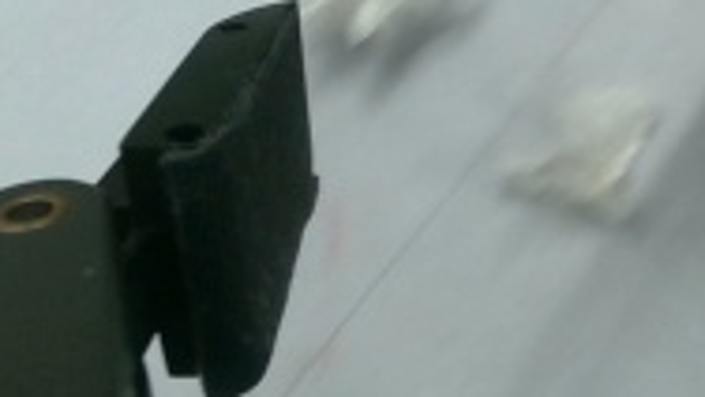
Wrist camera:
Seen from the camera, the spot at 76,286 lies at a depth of 0.073 m.
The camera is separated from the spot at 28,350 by 0.067 m.
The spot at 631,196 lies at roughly 0.209 m from the camera.
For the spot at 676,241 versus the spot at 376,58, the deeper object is the spot at 376,58.
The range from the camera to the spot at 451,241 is 0.219 m.
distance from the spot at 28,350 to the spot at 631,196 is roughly 0.173 m
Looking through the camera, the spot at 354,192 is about 0.233 m away.
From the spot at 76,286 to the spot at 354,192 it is 0.163 m.
